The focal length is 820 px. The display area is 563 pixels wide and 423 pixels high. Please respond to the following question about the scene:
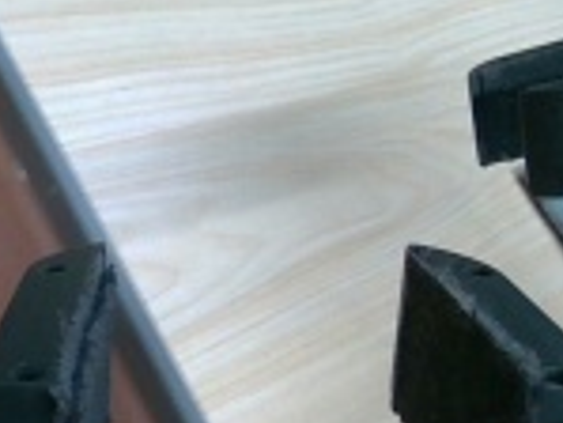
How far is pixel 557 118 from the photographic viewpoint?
170 millimetres

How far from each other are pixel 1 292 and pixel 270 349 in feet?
0.403

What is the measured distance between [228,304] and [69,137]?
81mm

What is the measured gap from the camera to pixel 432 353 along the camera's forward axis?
0.309ft

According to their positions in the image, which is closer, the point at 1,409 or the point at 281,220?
the point at 1,409

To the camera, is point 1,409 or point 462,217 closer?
point 1,409

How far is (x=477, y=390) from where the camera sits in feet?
0.275

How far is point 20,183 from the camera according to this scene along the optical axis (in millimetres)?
175

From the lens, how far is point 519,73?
195 millimetres

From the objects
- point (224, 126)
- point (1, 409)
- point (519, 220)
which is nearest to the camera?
point (1, 409)

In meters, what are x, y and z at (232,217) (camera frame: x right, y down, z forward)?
(-0.019, 0.002, 0.311)

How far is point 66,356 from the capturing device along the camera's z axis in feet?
0.254

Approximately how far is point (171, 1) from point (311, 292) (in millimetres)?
136

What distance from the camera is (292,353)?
29.7 centimetres

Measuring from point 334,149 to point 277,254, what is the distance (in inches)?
2.67

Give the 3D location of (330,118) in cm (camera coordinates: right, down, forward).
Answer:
(2.0, -4.0, 37.0)

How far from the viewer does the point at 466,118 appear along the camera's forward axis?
1.402ft

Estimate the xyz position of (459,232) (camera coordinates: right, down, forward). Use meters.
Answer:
(0.079, 0.010, 0.383)

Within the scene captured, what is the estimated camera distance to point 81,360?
0.082 meters

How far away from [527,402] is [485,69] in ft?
0.435

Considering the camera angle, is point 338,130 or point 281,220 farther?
point 338,130

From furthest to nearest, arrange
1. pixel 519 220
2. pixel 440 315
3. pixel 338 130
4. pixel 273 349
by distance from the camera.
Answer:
pixel 519 220 → pixel 338 130 → pixel 273 349 → pixel 440 315

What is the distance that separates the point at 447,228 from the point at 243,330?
0.130m
